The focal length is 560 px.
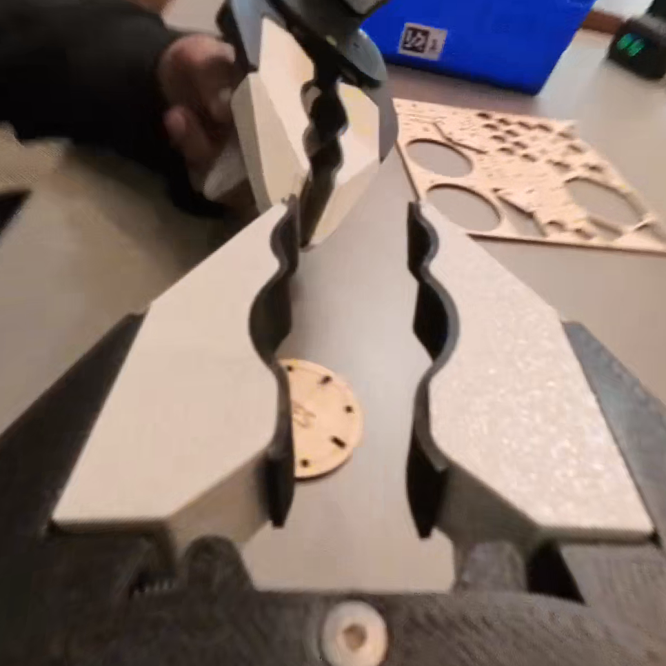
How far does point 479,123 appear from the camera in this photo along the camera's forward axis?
0.444 meters

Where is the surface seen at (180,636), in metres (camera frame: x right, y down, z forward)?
(-0.013, 0.026, 0.055)

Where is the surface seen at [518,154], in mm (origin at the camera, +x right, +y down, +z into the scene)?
(148, -146, 420)

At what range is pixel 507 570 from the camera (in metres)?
0.062

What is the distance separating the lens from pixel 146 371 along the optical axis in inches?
3.37

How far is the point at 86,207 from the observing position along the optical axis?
0.286 meters

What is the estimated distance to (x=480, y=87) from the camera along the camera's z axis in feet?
1.665

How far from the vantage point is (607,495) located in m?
0.068

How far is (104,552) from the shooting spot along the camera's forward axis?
66 millimetres

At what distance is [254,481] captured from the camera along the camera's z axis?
73 millimetres

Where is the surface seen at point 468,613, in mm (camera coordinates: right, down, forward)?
(13, 25, 55)

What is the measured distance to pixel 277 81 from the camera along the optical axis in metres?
0.188
